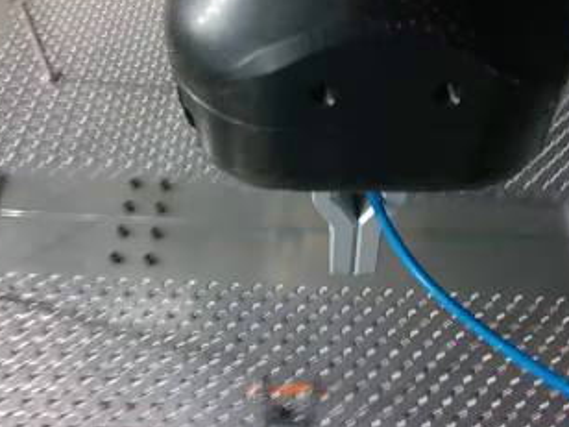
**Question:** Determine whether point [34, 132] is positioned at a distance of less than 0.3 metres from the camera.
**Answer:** No

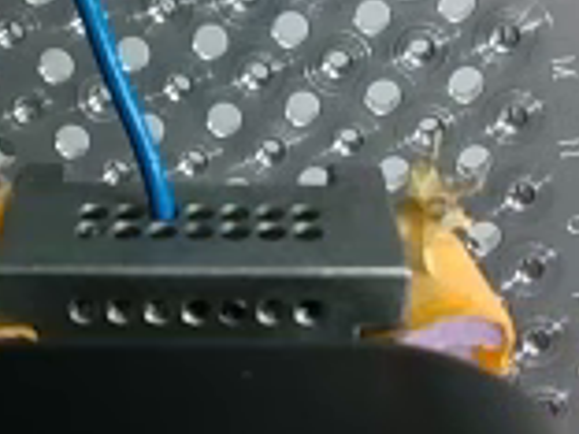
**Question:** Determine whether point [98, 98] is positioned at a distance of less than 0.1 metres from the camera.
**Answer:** No

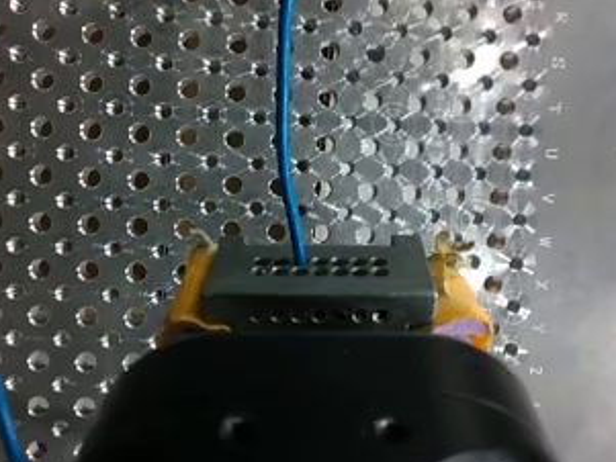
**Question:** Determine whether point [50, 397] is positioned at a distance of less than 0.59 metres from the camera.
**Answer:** Yes

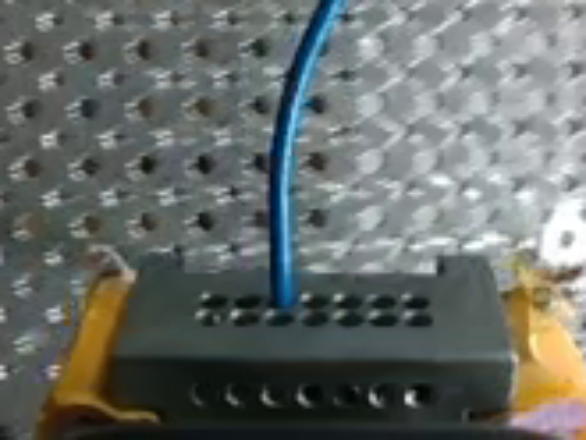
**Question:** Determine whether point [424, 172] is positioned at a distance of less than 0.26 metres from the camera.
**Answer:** No

